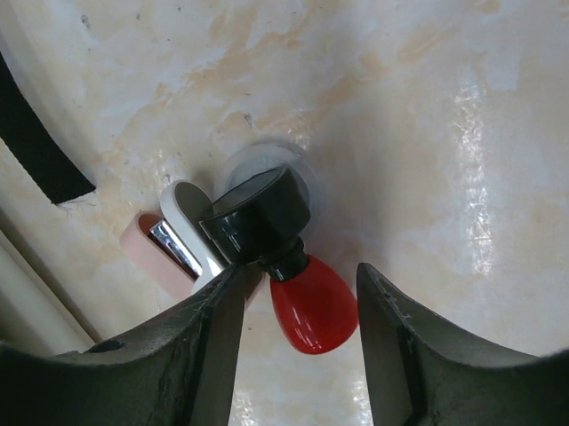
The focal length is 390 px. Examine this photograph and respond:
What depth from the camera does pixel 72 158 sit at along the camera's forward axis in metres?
0.199

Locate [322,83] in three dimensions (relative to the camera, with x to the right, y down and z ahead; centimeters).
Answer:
(1.6, -5.4, 16.0)

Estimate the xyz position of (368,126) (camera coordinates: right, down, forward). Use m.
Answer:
(0.035, -0.037, 0.160)

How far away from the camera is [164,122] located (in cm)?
18.1

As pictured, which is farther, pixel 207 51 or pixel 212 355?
pixel 207 51

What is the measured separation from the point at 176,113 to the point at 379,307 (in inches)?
5.08

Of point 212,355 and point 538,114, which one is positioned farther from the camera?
point 538,114

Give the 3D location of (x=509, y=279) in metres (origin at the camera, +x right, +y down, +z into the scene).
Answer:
(0.101, 0.030, 0.164)

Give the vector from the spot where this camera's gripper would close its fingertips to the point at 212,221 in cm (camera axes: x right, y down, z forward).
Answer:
(-3.3, -1.8, -0.6)

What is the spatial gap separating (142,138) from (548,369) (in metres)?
0.184

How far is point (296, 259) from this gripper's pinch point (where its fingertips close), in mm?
5

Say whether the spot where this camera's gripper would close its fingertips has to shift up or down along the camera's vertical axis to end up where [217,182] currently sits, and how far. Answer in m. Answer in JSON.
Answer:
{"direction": "up", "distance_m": 0.036}

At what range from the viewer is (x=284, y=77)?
0.534 ft

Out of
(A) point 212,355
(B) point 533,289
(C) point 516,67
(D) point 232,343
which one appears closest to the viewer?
(A) point 212,355

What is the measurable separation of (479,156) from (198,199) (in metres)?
0.123

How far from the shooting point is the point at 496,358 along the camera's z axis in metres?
0.058

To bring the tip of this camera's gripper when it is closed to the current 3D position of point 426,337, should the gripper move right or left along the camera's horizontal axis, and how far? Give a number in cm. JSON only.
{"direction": "right", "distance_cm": 2.2}

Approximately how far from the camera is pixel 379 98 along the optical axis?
0.156 metres

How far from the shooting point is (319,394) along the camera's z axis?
0.207 meters

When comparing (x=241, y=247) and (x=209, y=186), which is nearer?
(x=241, y=247)

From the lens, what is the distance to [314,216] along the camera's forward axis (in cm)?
17.8

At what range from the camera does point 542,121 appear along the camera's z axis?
14.3cm

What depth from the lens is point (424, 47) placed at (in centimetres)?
14.6

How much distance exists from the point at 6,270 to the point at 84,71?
10.9cm

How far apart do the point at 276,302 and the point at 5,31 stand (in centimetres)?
17.7

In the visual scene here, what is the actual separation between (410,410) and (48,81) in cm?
20.6

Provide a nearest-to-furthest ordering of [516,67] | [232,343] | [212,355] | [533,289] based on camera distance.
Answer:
[212,355], [232,343], [516,67], [533,289]
